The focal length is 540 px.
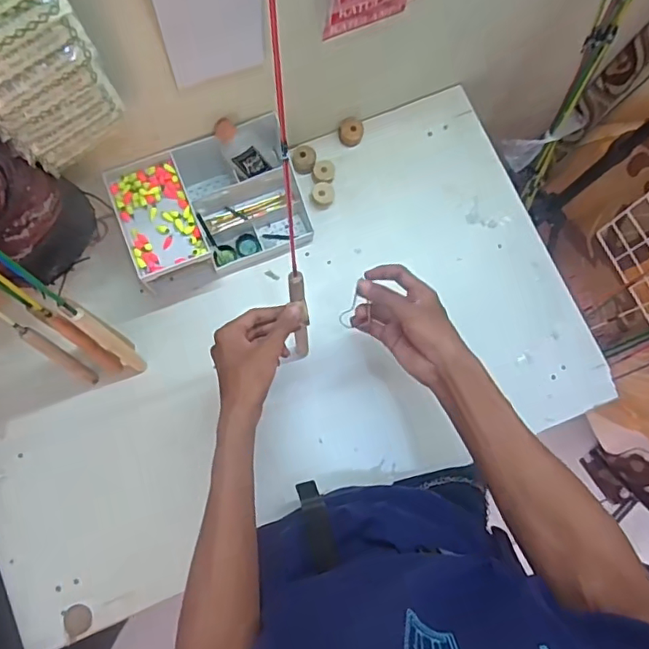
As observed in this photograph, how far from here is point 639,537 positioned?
1.19m

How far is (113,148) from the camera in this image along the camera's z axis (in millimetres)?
624

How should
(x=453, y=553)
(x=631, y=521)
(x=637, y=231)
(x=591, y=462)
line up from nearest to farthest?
(x=453, y=553)
(x=637, y=231)
(x=631, y=521)
(x=591, y=462)

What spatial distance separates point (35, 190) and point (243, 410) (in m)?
0.28

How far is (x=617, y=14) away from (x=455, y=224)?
288mm

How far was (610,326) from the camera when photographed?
1.25 meters

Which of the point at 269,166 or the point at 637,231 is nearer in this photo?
the point at 269,166

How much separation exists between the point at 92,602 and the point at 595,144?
1.09m

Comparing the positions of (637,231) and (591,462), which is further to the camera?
(591,462)

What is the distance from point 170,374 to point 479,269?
1.501 feet

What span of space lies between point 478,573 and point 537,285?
457 mm

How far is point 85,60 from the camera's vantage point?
0.41 meters

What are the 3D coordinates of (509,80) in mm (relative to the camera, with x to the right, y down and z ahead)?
(307, -408, 940)

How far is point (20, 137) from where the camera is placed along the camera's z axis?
1.444 feet

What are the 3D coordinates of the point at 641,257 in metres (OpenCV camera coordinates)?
(0.543, -0.115, 0.979)

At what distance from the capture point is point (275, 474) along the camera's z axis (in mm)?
675

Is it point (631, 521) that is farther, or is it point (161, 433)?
point (631, 521)

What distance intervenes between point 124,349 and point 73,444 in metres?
0.15

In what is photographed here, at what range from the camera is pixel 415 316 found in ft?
1.87

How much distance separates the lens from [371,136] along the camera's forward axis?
78.8 centimetres

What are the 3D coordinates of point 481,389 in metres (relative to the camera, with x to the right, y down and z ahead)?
(0.146, 0.062, 0.525)

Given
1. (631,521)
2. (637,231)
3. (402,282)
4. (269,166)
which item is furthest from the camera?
(631,521)

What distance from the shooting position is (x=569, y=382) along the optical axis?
0.74 m
